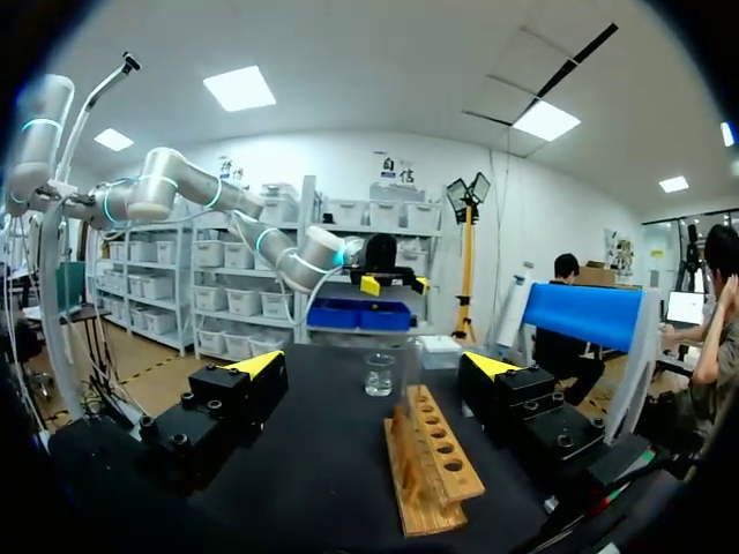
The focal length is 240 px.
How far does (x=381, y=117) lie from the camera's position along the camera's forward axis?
222.3cm

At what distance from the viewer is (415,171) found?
2514 millimetres

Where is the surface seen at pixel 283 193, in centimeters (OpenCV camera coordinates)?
(-81.2, -69.2, 200.4)

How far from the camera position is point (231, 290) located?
1928mm

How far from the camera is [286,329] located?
228.8 cm

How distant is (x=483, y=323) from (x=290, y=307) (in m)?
2.035

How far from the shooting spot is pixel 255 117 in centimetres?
208.8

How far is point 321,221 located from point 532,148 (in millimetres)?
2738

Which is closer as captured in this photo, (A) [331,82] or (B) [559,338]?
(B) [559,338]

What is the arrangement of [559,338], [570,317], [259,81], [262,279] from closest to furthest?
[570,317] → [559,338] → [259,81] → [262,279]

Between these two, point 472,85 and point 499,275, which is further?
point 499,275

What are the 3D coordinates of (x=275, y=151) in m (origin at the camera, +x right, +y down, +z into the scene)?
(-1.157, -1.392, 2.450)

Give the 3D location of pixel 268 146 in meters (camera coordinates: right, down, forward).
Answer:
(-1.264, -1.489, 2.448)

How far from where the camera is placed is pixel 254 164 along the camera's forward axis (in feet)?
8.005

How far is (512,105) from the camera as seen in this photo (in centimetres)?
166.0

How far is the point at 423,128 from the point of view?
2393 mm

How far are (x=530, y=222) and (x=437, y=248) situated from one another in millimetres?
1465

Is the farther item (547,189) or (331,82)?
(547,189)

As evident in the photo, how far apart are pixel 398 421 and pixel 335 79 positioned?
2333mm

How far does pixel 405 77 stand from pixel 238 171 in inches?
83.82

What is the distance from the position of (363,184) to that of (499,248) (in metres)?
1.699

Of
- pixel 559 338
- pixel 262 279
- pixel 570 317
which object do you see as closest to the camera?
pixel 570 317

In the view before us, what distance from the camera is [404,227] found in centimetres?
205.4
